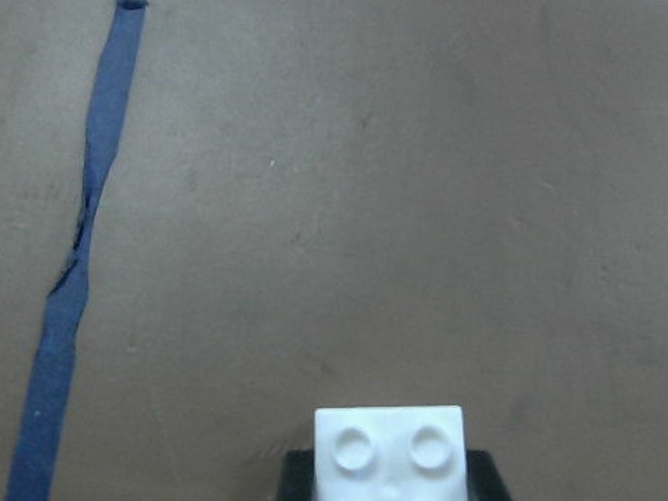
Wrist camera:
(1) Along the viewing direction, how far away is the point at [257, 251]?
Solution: 0.174 metres
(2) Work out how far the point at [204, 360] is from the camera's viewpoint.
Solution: 0.166 metres
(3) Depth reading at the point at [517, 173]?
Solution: 0.182 metres
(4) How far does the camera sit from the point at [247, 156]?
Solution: 0.182 metres
